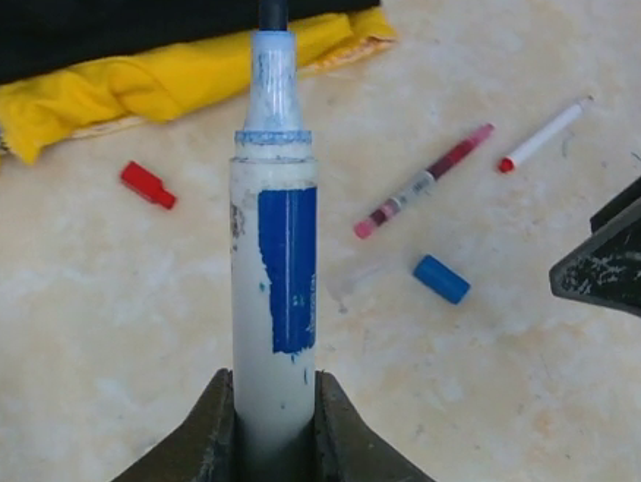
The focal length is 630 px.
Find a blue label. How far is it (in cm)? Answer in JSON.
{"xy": [287, 207], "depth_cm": 9.9}
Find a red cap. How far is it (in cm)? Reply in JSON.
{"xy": [141, 180], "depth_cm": 36.0}
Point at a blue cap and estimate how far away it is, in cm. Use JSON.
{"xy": [442, 280], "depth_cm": 36.1}
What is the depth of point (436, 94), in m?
0.41
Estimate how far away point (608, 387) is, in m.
0.37
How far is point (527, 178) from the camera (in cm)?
39.7
